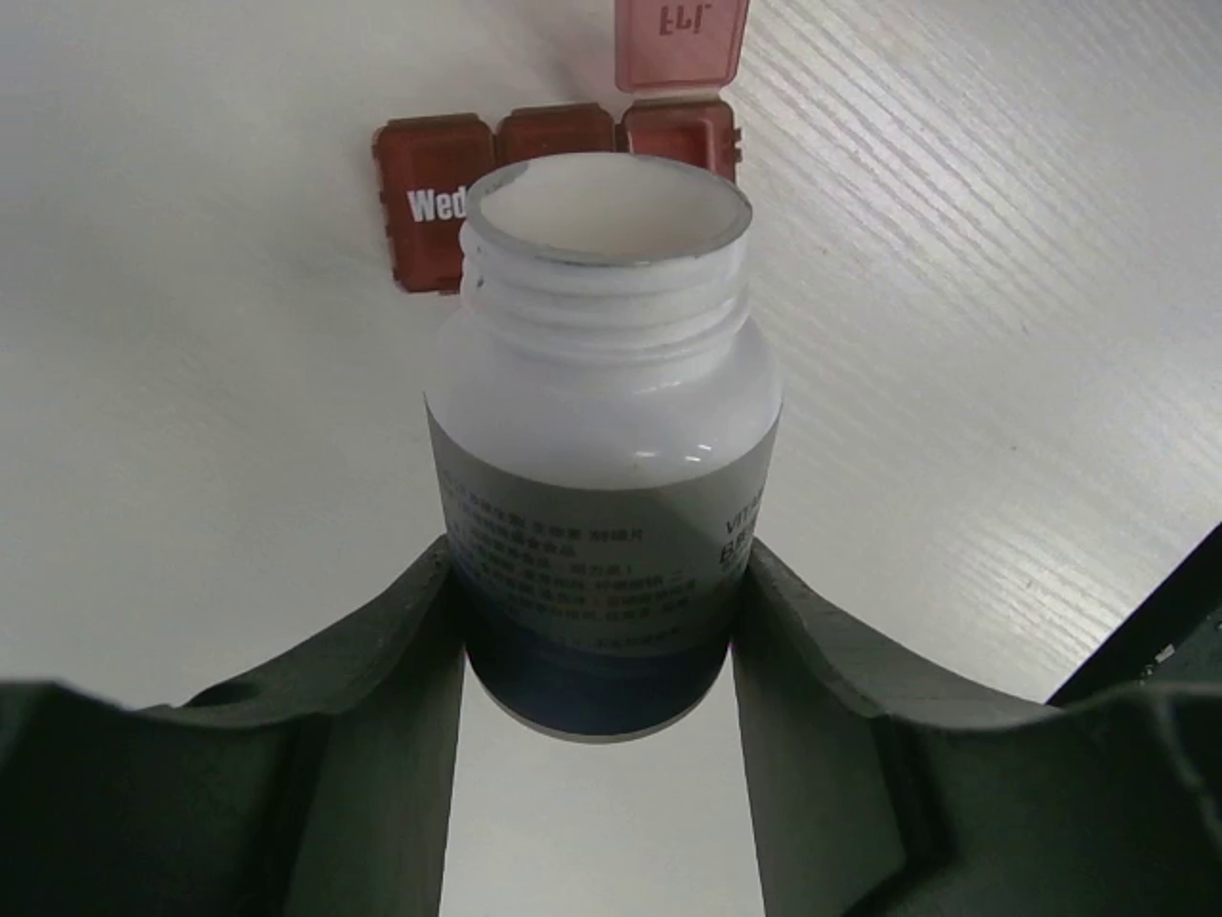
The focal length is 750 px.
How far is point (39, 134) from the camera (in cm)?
18.6
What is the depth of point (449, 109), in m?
0.19
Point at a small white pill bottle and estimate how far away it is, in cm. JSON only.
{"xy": [604, 381], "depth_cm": 8.8}
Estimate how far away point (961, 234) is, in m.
0.21
